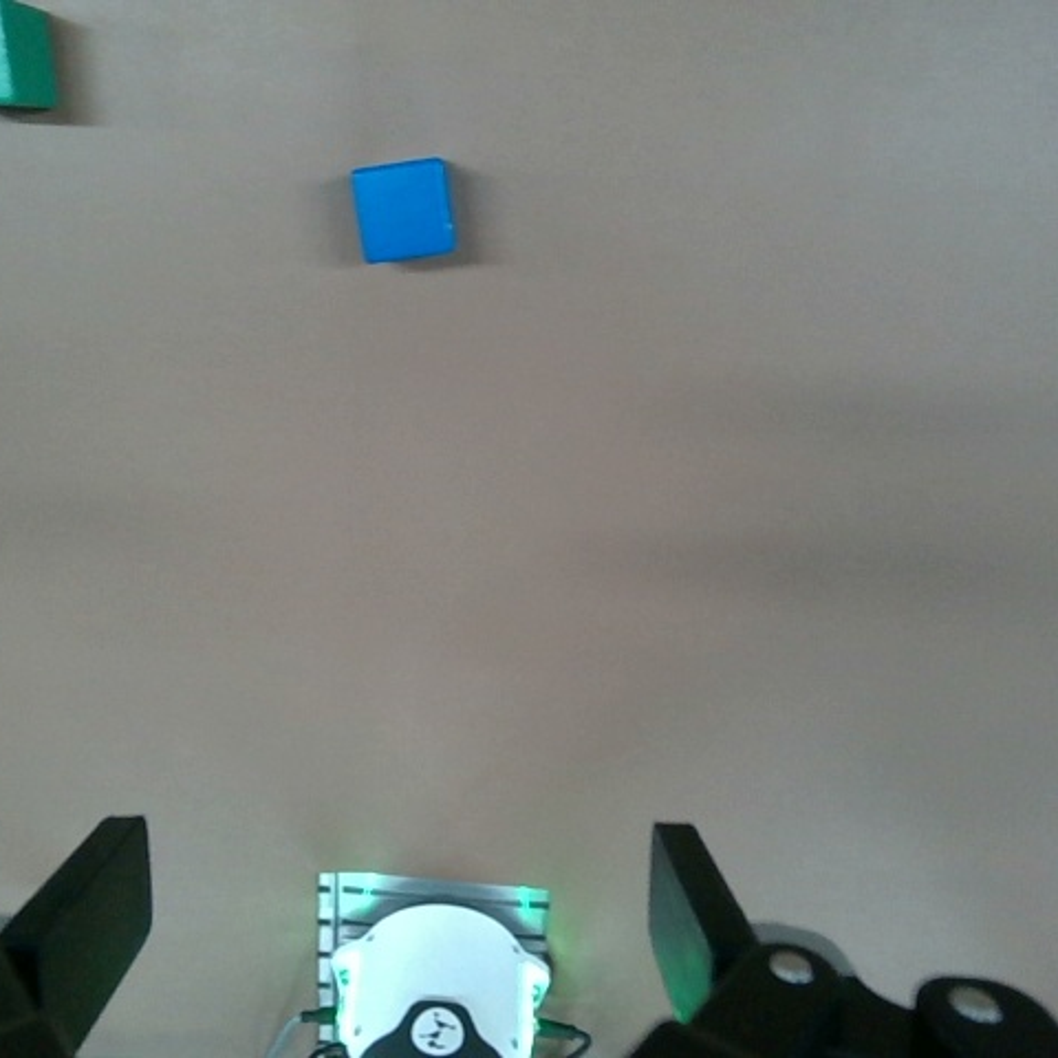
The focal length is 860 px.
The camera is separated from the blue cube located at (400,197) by 47cm.
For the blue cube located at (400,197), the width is 5cm.
